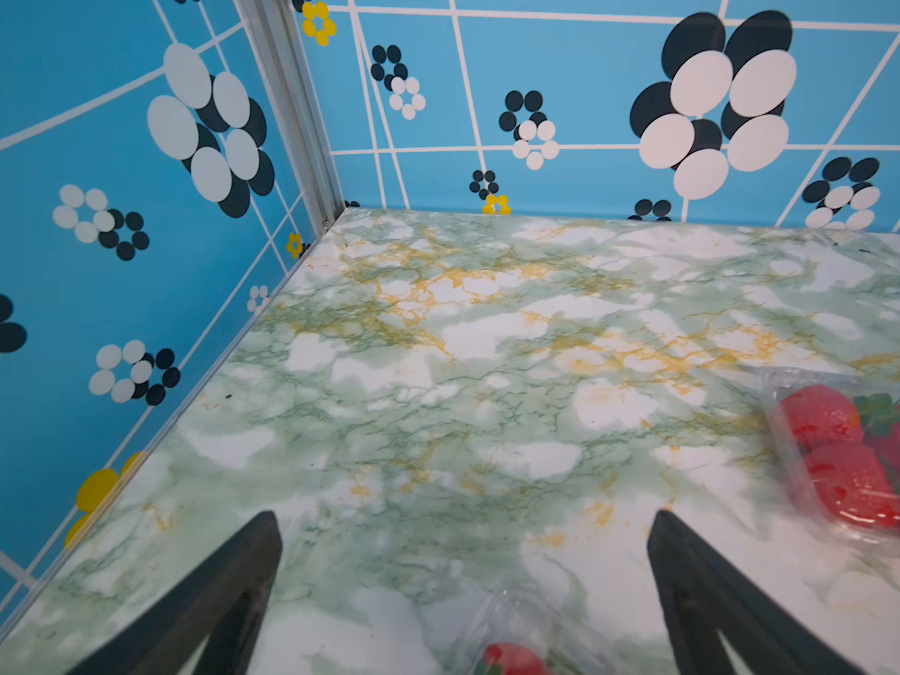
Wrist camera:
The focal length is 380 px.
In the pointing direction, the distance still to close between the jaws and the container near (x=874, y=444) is 9.4 cm.
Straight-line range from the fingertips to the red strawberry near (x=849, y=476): 23.5 cm.
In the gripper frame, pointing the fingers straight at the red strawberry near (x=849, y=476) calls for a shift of 20.8 cm to the right and 7.3 cm down.
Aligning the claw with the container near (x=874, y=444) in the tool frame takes 23.1 cm to the right and 6.5 cm down.
